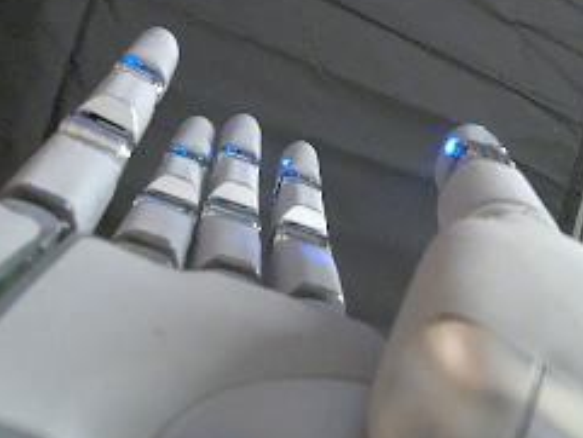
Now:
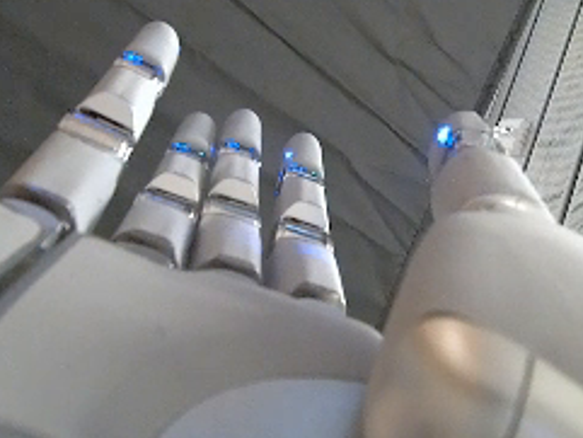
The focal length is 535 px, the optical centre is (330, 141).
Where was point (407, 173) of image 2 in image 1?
[546, 137]
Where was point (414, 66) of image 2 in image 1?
[536, 23]
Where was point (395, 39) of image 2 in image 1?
[511, 1]
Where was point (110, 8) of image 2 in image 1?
[236, 49]
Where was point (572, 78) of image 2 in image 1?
out of view
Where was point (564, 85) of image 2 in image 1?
out of view
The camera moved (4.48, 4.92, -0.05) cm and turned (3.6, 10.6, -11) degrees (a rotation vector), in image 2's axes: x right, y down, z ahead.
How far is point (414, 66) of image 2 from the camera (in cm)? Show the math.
Same point in image 1: (536, 23)
Lens distortion: small, but non-square pixels can throw off triangulation
Estimated depth ≈ 90.8 cm
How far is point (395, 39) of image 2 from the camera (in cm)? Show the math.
Same point in image 1: (511, 1)
Lens distortion: small, but non-square pixels can throw off triangulation
Estimated depth ≈ 88.9 cm
